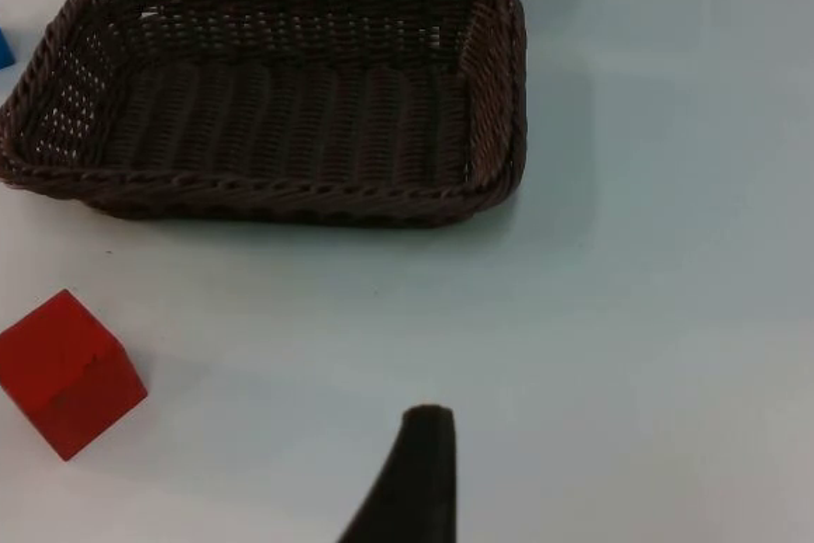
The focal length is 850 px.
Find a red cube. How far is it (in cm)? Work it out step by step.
Pixel: (68, 373)
Endpoints: (23, 319), (110, 425)
Size in pixels = sqrt((110 - 23)**2 + (425 - 319)**2) = 137 px
Physical size ~ 6.6 cm
Depth = focal length * physical size / size in pixels = 850 * 6.6 / 137 = 40.9 cm
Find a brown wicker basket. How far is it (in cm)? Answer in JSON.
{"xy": [185, 94], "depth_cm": 56.6}
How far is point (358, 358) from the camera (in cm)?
44.9
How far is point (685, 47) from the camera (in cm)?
60.5
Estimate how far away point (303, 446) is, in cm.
41.9
